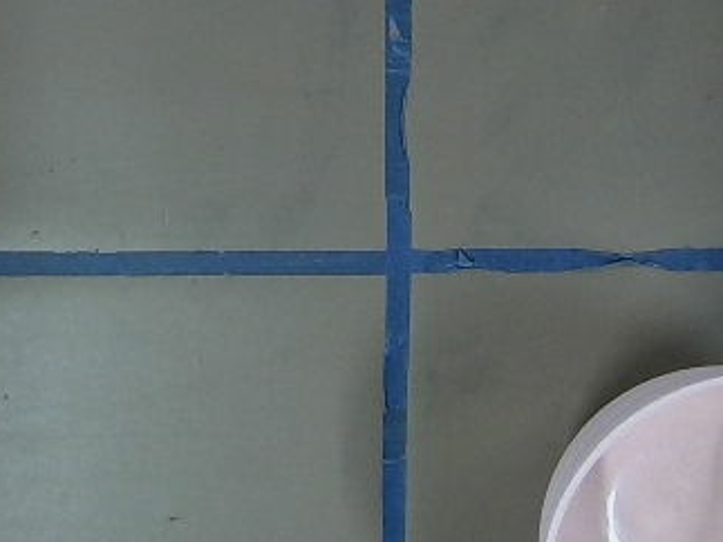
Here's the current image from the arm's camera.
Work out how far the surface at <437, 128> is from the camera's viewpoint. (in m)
0.411
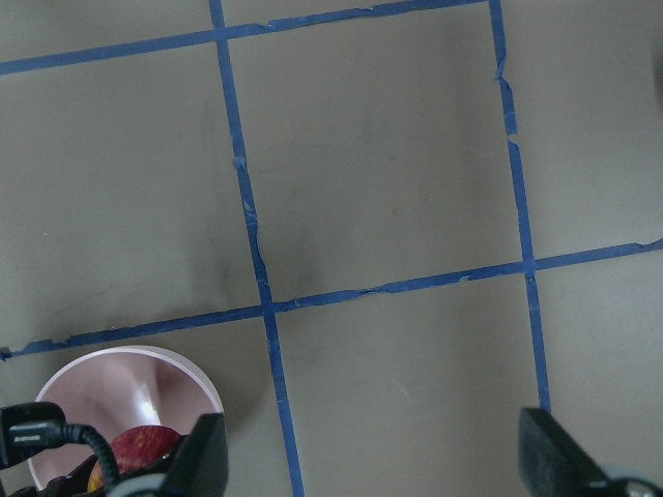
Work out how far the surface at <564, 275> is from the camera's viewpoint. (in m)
0.432
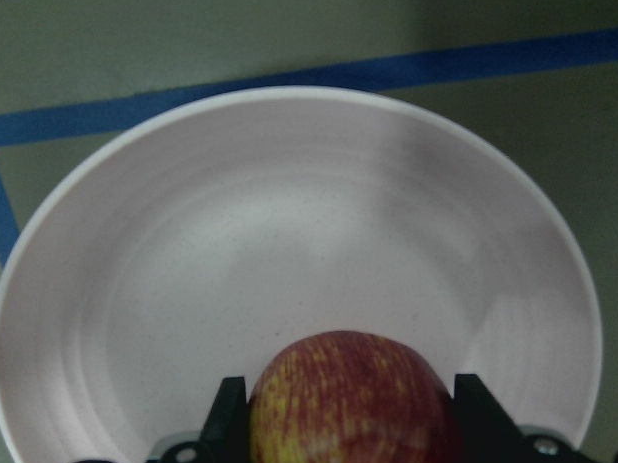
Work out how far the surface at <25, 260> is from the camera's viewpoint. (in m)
0.137
